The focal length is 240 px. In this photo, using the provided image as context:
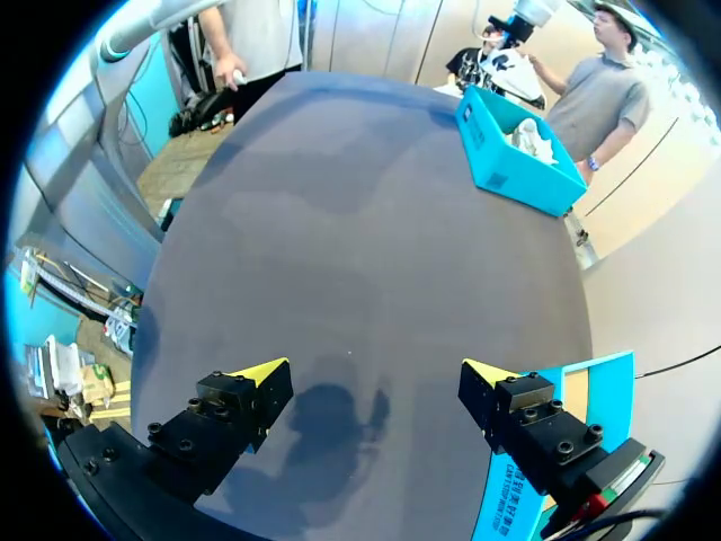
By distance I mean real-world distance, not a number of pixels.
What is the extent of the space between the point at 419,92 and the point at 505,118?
0.325 meters

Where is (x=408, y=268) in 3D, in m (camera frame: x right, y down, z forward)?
(0.051, -0.013, 0.381)

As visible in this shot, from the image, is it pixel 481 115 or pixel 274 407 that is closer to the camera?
pixel 274 407

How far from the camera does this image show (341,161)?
0.454m

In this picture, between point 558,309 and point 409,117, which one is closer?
point 558,309

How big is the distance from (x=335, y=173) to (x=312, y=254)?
0.188 metres

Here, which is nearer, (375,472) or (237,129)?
(375,472)

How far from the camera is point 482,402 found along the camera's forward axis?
8.1 cm

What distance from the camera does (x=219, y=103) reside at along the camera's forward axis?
145.1 centimetres

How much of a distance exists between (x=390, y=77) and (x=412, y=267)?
204.6cm

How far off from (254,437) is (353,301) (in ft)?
0.932

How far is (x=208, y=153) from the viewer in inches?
54.92

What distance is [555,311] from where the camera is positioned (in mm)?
402

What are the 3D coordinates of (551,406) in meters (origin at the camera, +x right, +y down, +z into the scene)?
(0.060, 0.045, 0.056)

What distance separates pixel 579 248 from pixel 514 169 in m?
2.012

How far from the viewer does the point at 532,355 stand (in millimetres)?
356

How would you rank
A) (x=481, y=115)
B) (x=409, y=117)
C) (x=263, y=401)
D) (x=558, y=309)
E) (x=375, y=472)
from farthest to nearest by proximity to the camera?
1. (x=409, y=117)
2. (x=481, y=115)
3. (x=558, y=309)
4. (x=375, y=472)
5. (x=263, y=401)

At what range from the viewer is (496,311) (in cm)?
37.7

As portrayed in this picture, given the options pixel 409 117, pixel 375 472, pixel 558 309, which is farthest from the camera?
pixel 409 117

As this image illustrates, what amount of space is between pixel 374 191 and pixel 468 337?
0.313 m

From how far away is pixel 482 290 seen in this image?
0.389 meters

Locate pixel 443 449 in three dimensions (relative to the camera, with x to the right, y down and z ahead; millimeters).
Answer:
(100, 258, 278)

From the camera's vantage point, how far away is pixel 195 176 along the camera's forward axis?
129.2 cm
